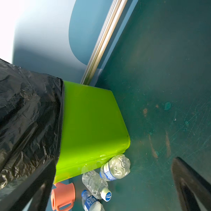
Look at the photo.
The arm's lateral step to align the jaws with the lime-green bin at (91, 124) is 46 millimeters to the left.
